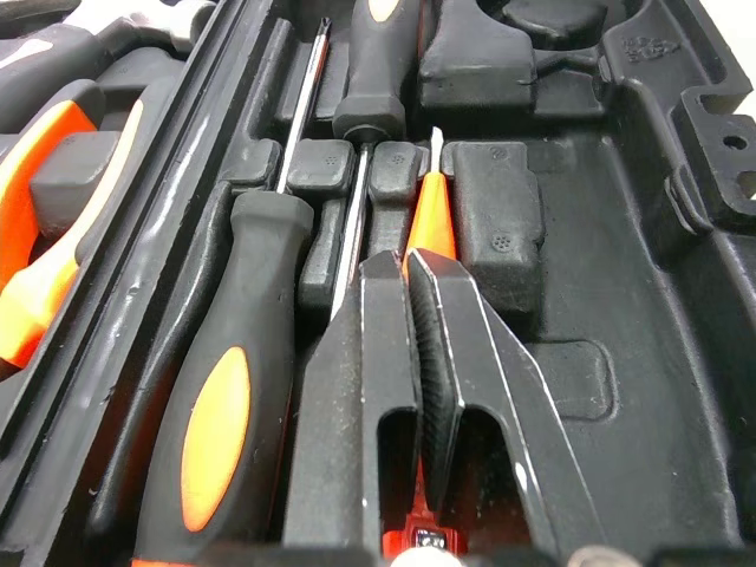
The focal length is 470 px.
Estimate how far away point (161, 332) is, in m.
0.107
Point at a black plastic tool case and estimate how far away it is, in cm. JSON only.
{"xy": [626, 247], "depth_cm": 12.3}
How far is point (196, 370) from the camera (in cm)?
9.8
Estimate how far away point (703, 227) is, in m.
0.105
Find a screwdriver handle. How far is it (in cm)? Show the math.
Pixel: (384, 41)
Opposite edges: (349, 65), (408, 74)
Apparent span = sqrt((408 - 349)^2 + (74 - 65)^2) = 60 px
Actual span ≈ 1.9 cm
Depth = focal length * actual span / apparent span = 470 * 1.9 / 60 = 14.9 cm
